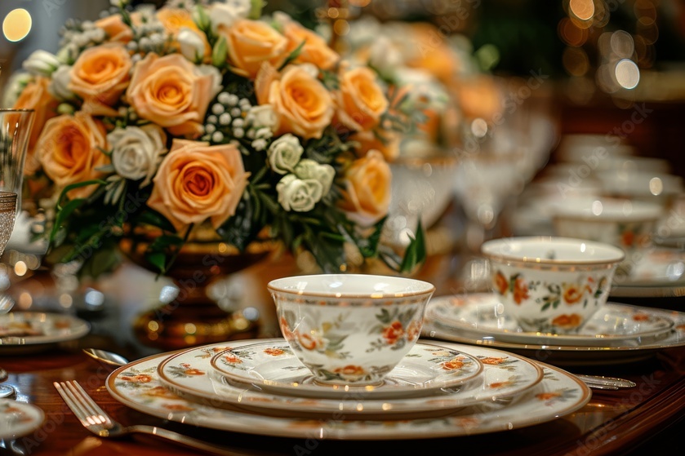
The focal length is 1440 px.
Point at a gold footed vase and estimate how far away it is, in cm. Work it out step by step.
Position in the image: (194, 294)
Opposite edges: (139, 340), (273, 241)
Size in the image = sqrt((273 - 139)^2 + (340 - 241)^2) = 167 px
Real size: about 13.1 cm
Distance = focal length * real size / size in the image = 1440 * 13.1 / 167 = 113.0 cm
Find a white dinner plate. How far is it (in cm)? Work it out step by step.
Position in the image: (449, 425)
Opposite edges: (109, 392), (583, 405)
Size in the image = sqrt((583 - 109)^2 + (405 - 392)^2) = 474 px
Real size: about 26.5 cm
Distance = focal length * real size / size in the image = 1440 * 26.5 / 474 = 80.5 cm
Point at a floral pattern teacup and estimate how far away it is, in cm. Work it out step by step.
Position in the image: (350, 323)
Opposite edges: (280, 321), (420, 323)
Size in the image = sqrt((420 - 280)^2 + (323 - 321)^2) = 140 px
Real size: about 8.3 cm
Distance = focal length * real size / size in the image = 1440 * 8.3 / 140 = 85.4 cm
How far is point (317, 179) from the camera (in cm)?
108.7
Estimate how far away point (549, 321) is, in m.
1.070
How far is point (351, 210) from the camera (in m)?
1.144
